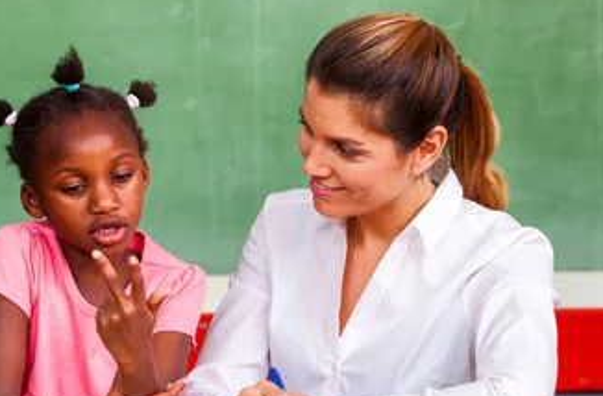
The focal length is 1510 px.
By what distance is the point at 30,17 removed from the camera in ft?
10.5

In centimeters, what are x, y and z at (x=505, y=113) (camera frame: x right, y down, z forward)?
(44, -18, 329)

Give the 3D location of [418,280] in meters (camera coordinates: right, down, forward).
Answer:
(0.18, 0.13, 2.37)

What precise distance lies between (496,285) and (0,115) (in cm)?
86

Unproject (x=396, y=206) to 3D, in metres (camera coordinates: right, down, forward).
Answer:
(0.15, 0.01, 2.44)

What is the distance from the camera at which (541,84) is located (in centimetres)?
329

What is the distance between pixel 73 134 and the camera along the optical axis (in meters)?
2.37

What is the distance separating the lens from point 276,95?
325cm

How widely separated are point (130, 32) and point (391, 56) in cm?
105

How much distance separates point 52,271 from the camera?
2388 mm

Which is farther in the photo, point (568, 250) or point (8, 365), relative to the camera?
point (568, 250)

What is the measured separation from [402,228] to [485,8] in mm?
974

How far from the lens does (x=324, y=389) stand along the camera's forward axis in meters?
2.40

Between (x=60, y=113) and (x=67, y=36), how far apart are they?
84cm

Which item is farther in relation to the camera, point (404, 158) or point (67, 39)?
point (67, 39)

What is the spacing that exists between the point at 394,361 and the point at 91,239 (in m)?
0.51

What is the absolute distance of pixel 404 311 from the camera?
7.73ft

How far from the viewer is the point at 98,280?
95.2 inches

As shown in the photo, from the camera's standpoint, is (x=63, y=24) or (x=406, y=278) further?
(x=63, y=24)

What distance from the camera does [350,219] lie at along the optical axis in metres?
2.52

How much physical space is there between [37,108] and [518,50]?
1.25 m
